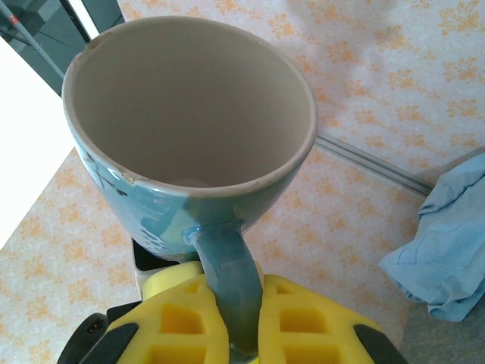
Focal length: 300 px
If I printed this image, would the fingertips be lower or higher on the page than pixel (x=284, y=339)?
higher

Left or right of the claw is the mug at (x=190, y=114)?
left

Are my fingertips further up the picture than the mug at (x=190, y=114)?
no

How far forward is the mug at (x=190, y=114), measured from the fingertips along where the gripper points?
around 7.8 centimetres

